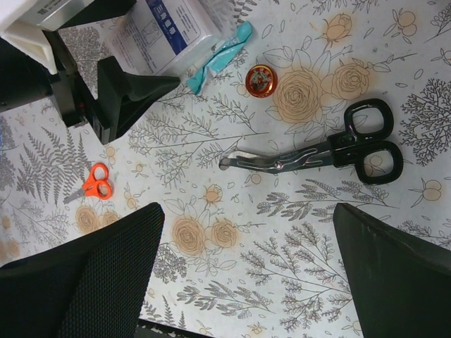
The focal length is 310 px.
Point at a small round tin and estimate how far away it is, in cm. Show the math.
Pixel: (261, 79)
Edges: (245, 81), (277, 81)
Size in the image = 277 − 245 = 32 px
Actual size ≈ 2.6 cm
Distance = focal length × actual size / size in the image = 310 × 2.6 / 32 = 25.2 cm
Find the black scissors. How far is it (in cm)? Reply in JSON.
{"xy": [349, 146], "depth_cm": 22.6}
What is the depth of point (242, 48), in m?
0.253
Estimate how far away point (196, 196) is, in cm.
29.4
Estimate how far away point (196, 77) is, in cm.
27.0
